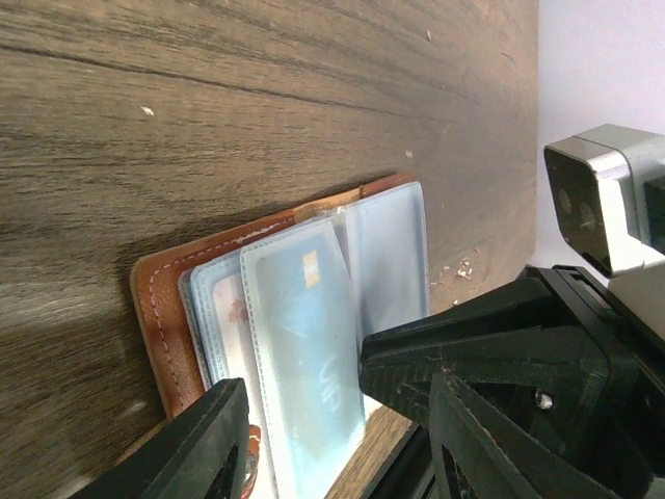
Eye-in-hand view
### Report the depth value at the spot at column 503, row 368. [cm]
13.5 cm

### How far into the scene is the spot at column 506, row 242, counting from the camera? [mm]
449 mm

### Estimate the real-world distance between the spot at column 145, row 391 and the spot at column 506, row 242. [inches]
16.7 in

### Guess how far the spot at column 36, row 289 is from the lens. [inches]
3.1 in

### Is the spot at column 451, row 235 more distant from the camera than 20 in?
no

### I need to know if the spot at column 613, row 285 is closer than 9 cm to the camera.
no

